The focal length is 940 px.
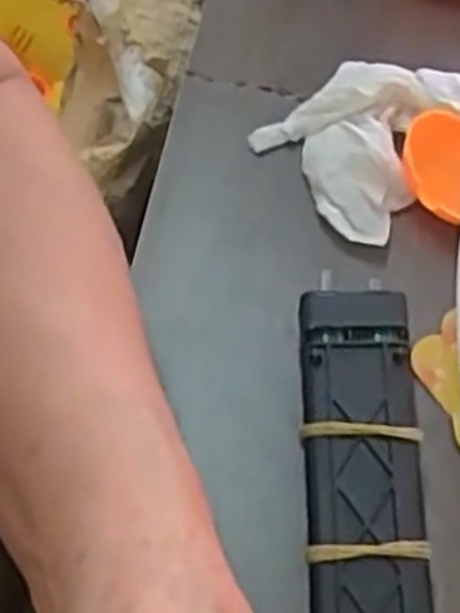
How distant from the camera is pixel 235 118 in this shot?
1.141ft

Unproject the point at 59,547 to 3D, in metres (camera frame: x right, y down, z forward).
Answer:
(-0.035, 0.049, 0.196)

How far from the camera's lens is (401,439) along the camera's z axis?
0.859 ft

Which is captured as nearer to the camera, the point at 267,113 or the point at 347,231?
the point at 347,231

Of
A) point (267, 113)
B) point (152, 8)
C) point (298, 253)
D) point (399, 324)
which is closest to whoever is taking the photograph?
point (399, 324)

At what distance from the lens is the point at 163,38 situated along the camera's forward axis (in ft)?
1.314

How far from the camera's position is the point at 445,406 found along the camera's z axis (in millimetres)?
289

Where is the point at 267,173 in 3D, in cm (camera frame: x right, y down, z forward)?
(1.4, -4.8, 33.6)

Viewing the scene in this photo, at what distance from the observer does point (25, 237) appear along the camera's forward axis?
0.256 metres

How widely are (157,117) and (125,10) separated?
0.056 metres

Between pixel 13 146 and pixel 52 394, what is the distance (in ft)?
0.297

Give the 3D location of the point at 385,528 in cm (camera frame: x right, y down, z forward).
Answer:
(4.1, 5.8, 25.2)

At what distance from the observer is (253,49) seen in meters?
0.363

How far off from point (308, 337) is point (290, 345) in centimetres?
2.5

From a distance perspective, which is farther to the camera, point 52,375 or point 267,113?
point 267,113

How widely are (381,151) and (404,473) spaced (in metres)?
0.112

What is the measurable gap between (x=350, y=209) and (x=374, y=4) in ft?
0.333

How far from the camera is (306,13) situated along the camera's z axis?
370mm

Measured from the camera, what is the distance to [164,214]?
0.325m

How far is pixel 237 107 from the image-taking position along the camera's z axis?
13.87 inches

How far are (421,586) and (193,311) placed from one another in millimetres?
109

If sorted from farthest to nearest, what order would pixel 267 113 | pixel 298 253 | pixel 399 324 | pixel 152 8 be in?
pixel 152 8
pixel 267 113
pixel 298 253
pixel 399 324

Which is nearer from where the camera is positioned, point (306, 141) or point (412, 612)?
point (412, 612)
